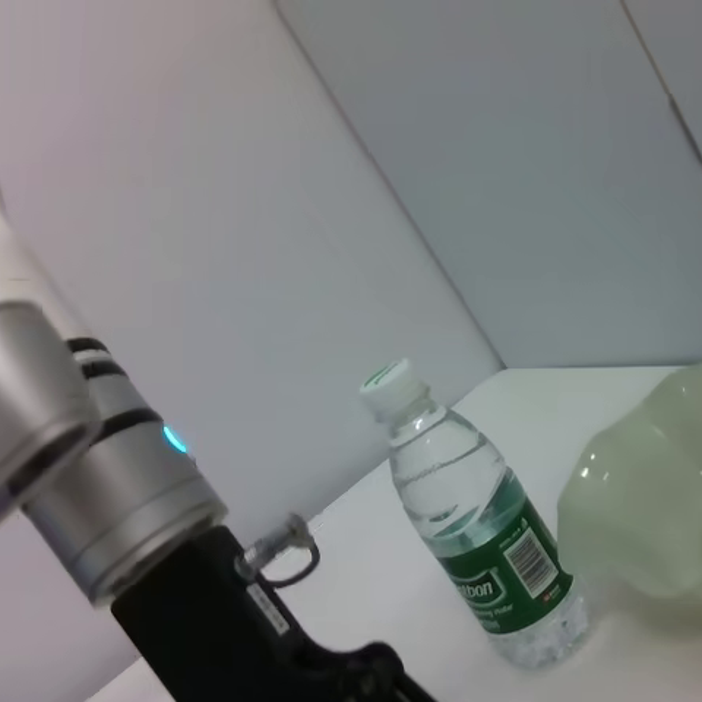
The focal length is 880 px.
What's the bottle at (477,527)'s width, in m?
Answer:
0.059 metres.
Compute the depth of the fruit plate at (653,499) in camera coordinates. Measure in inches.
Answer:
20.7 inches.
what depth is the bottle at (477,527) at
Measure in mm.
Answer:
449 millimetres.
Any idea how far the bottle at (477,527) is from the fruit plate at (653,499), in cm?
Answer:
12.9 centimetres.
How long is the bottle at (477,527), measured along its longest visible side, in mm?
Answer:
183 millimetres.
